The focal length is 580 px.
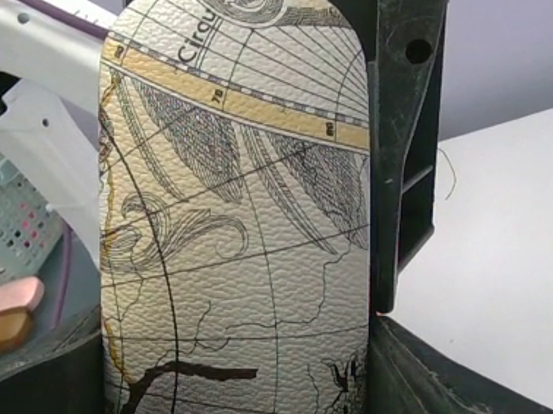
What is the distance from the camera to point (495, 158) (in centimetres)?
64.7

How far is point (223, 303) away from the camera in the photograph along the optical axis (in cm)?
11.1

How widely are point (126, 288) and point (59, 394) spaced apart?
25 millimetres

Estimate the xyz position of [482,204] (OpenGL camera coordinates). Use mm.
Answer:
(212, 2, -606)

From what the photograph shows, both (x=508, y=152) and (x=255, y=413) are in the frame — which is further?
(x=508, y=152)

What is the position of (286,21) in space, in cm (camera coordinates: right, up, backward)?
(0.2, 3.6, -11.4)

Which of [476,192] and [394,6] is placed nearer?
[394,6]

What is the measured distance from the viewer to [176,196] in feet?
0.37

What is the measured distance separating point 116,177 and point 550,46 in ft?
2.20

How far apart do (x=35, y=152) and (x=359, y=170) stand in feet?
1.28

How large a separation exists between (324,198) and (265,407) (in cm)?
4.4

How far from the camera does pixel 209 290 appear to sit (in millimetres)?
111

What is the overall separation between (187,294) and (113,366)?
0.02 meters

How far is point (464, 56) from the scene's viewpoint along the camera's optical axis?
691 millimetres

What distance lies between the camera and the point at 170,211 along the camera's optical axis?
0.11m

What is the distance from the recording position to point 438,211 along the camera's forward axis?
62.5 cm

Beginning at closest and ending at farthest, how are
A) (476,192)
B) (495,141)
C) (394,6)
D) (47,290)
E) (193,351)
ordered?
(193,351) → (394,6) → (476,192) → (495,141) → (47,290)

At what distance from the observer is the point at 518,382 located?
1.454 ft

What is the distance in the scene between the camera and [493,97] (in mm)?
717

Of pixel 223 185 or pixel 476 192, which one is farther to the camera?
pixel 476 192

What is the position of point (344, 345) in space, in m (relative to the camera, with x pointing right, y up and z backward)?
(0.014, -0.029, -0.117)

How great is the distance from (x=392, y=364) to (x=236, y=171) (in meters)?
0.05

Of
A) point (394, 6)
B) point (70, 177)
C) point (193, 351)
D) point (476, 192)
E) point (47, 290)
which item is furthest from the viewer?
point (47, 290)
